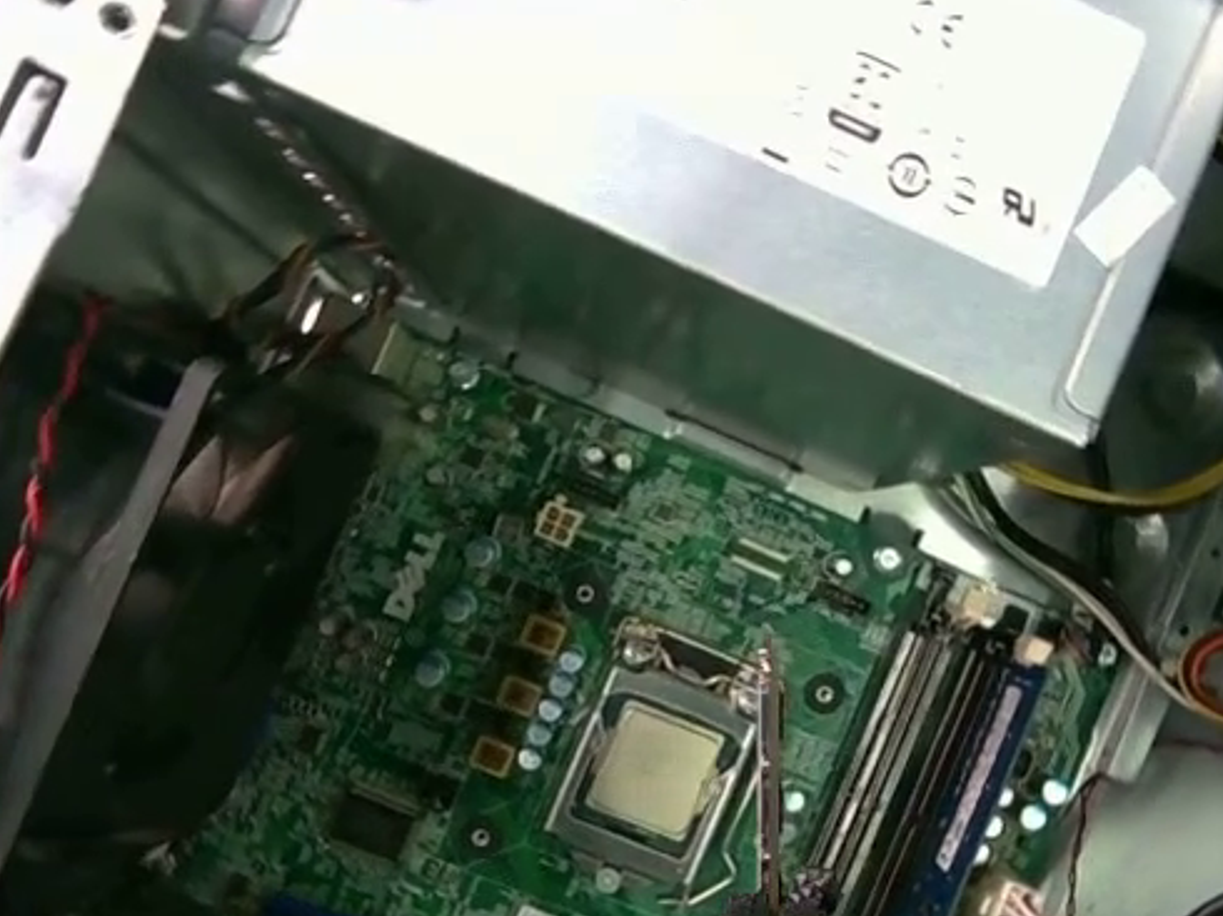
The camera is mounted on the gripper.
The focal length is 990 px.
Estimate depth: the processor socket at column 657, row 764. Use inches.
approx. 10.9 in
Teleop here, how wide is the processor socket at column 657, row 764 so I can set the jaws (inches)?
approx. 1.8 in
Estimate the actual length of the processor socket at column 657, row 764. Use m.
approx. 0.067 m
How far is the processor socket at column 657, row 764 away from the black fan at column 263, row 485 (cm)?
approx. 13.5 cm
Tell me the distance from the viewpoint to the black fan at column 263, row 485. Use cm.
approx. 19.1 cm
